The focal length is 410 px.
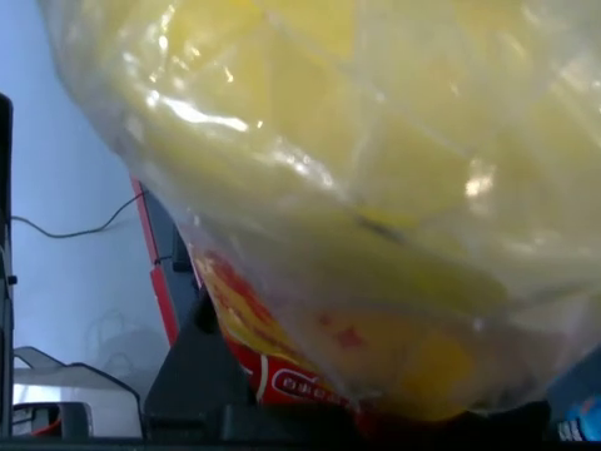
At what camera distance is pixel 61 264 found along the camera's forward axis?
1.162m

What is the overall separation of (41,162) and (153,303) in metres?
0.666

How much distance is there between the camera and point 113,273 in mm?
1167

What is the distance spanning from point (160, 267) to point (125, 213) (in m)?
0.270

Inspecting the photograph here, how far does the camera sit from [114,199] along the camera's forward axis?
1306 millimetres

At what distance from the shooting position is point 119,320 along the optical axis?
3.573 ft

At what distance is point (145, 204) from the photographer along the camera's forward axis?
4.145 ft

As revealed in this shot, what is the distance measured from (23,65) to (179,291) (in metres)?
1.155

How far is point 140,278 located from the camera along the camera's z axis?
1.168 meters

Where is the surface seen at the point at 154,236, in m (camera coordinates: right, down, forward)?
(-0.428, 0.031, 1.183)

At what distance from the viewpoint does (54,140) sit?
139.6 cm

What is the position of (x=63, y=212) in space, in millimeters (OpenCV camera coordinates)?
(-746, -41, 1257)

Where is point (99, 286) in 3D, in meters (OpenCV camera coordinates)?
(-0.570, 0.172, 1.139)

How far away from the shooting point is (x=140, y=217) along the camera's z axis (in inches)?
50.16

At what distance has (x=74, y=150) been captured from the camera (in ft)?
4.554

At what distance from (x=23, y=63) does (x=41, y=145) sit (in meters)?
0.412

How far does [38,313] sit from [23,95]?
87.3 centimetres
